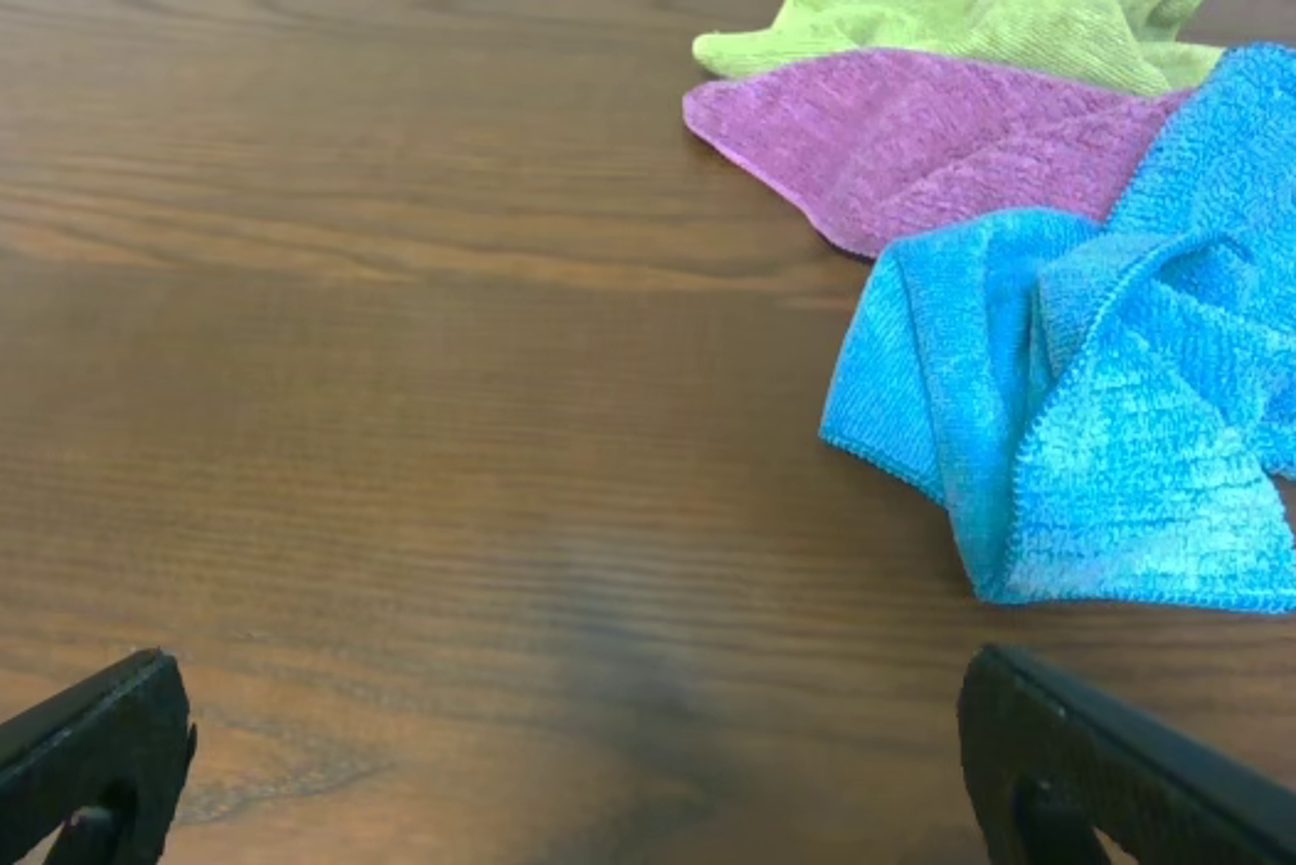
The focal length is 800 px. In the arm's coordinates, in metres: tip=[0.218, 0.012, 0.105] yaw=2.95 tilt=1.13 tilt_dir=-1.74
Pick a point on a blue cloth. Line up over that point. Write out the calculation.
Blue cloth: pixel (1097, 370)
Spot straight below the gripper: below the picture
Error right in the picture: about 0.134 m
Error up in the picture: about 0.107 m
Picture right, in the arm's axes = (cos(yaw), sin(yaw)) = (cos(2.95), sin(2.95)) = (-0.982, 0.190)
Picture up, in the arm's axes = (-sin(yaw), cos(yaw)) = (-0.190, -0.982)
Move = error right * picture right + error up * picture up = 0.134 * (-0.982, 0.190) + 0.107 * (-0.190, -0.982) = (-0.152, -0.080) m
New position = tip + move = (0.218, 0.012) + (-0.152, -0.080) = (0.066, -0.068) m
Distance to move = sqrt((-0.152)^2 + (-0.080)^2) = 0.172 m
Lined up before moving (within 0.02 m)? 0.172 >= 0.02, so no
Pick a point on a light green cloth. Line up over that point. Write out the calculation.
Light green cloth: pixel (1080, 28)
Spot straight below the gripper: below the picture
Error right in the picture: about 0.219 m
Error up in the picture: about 0.317 m
Picture right, in the arm's axes = (cos(yaw), sin(yaw)) = (cos(2.95), sin(2.95)) = (-0.982, 0.190)
Picture up, in the arm's axes = (-sin(yaw), cos(yaw)) = (-0.190, -0.982)
Move = error right * picture right + error up * picture up = 0.219 * (-0.982, 0.190) + 0.317 * (-0.190, -0.982) = (-0.275, -0.270) m
New position = tip + move = (0.218, 0.012) + (-0.275, -0.270) = (-0.057, -0.258) m
Distance to move = sqrt((-0.275)^2 + (-0.270)^2) = 0.385 m
Lined up before moving (within 0.02 m)? 0.385 >= 0.02, so no
